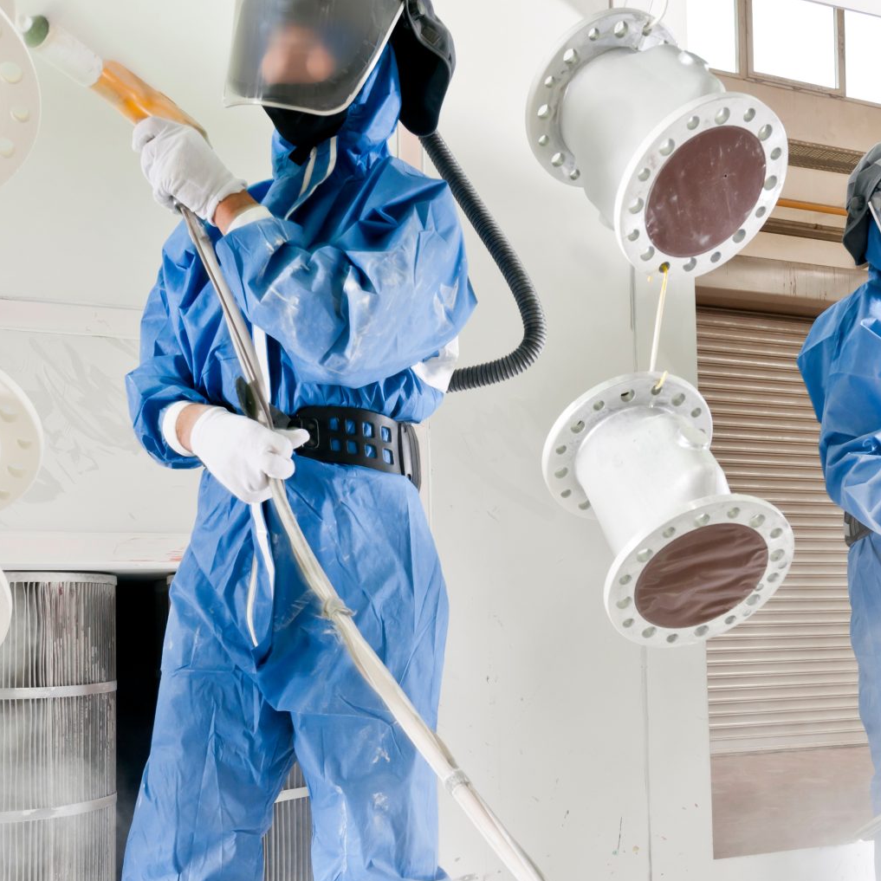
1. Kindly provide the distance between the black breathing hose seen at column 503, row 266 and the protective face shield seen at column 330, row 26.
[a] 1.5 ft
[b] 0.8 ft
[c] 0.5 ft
[a] 1.5 ft
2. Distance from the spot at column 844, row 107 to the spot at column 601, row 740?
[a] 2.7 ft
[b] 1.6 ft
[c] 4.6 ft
[c] 4.6 ft
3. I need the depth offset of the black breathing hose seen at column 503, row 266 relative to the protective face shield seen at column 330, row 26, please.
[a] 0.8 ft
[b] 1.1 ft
[b] 1.1 ft
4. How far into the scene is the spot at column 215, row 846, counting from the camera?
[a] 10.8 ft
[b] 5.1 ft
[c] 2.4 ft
[b] 5.1 ft
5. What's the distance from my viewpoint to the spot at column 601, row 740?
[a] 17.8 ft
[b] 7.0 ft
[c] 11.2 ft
[b] 7.0 ft
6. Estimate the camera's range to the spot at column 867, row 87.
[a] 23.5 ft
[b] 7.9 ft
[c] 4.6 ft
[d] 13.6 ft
[b] 7.9 ft
